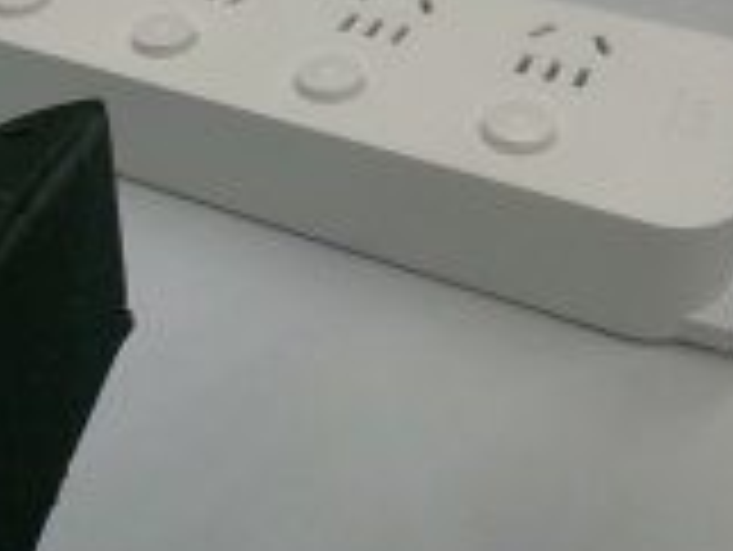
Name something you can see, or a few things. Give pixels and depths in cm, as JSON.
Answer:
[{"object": "power strip", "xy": [334, 88], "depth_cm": 20.6}]

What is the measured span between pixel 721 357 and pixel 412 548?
74mm

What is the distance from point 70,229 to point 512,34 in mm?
150

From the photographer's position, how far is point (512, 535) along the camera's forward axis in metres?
0.170

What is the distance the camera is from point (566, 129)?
0.647 ft

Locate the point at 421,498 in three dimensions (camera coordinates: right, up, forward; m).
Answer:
(0.010, -0.039, 0.175)

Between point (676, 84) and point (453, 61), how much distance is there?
0.048 m

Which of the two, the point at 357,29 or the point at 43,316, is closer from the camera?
the point at 43,316

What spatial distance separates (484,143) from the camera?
7.67 inches

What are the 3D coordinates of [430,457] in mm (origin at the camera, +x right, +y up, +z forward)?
(11, -33, 181)

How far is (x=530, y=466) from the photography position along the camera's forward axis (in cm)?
17.9

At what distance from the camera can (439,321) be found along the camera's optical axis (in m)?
0.204

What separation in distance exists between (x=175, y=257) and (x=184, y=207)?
17 mm

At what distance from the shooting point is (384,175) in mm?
198

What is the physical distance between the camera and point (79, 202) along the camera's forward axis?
0.098 meters

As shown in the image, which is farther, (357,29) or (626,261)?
(357,29)

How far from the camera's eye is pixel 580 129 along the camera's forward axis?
0.646ft
